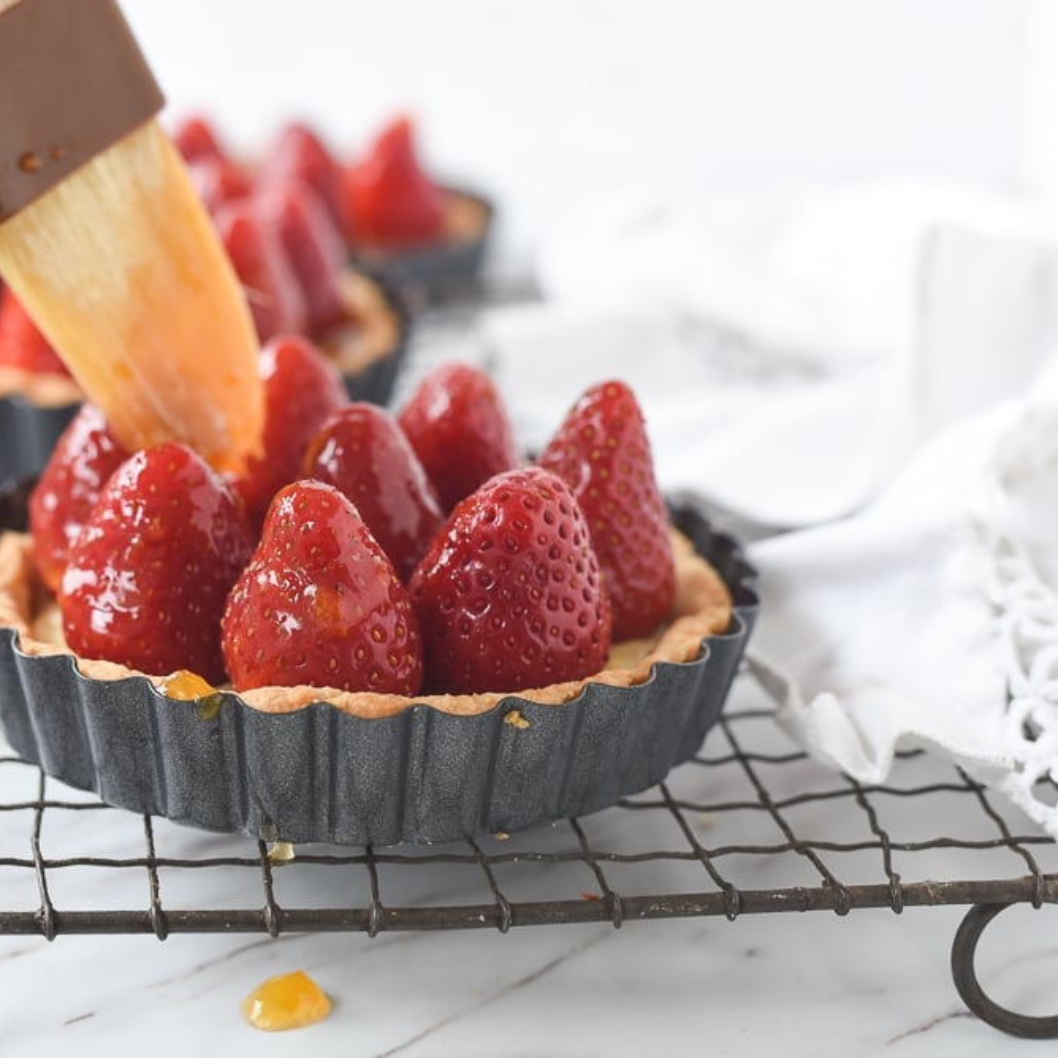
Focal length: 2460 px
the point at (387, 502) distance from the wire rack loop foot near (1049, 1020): 4.3 in
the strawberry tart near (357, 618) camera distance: 12.4 in
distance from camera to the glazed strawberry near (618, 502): 13.8 in
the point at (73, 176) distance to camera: 13.7 in
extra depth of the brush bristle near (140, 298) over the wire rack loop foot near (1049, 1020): 1.9 in
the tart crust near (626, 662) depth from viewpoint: 13.7 in
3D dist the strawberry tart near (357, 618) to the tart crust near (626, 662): 2.0 in
